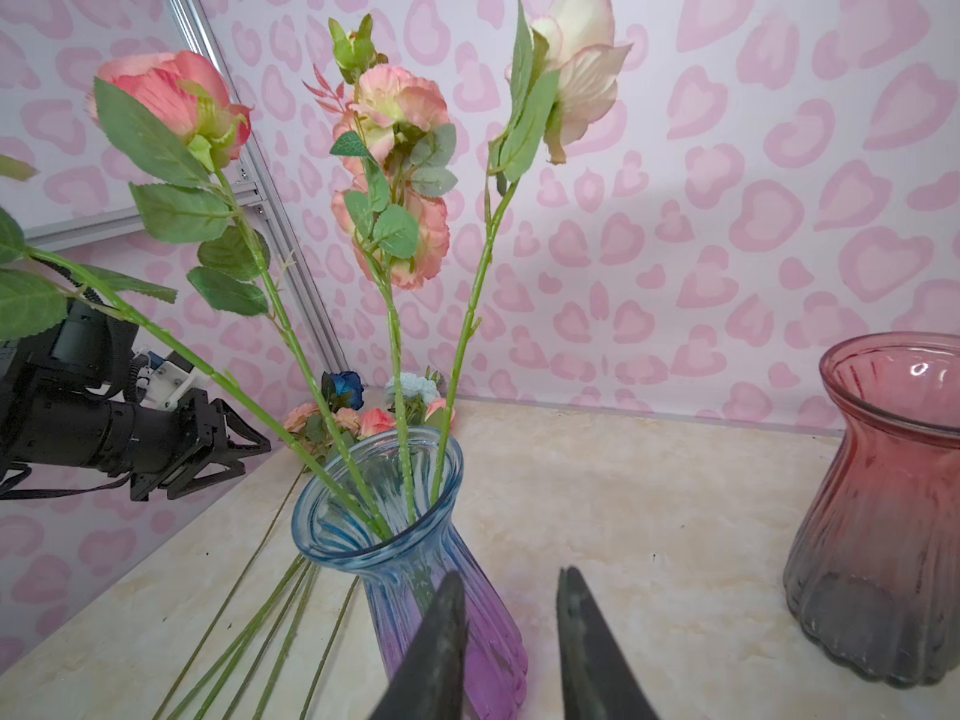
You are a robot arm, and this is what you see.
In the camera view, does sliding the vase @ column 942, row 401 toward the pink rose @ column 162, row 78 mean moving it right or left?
left

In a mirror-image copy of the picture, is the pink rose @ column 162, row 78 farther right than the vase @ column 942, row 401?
yes

